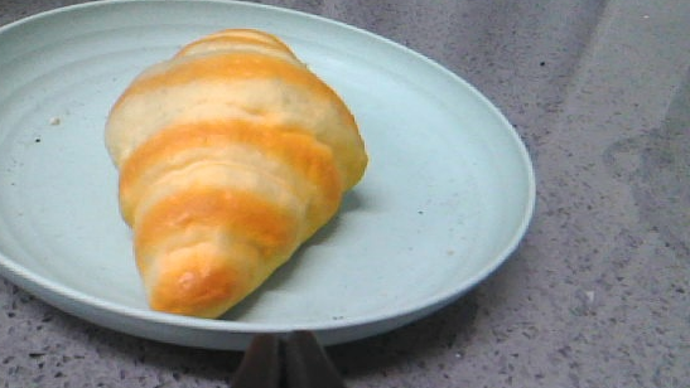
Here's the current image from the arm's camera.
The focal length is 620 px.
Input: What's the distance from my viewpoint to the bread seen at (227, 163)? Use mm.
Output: 169 millimetres
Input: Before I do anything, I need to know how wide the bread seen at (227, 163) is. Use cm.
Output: 7.6 centimetres
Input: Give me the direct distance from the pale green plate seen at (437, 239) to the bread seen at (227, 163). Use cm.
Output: 8.3 centimetres
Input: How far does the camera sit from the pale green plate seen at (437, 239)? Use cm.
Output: 21.1 centimetres
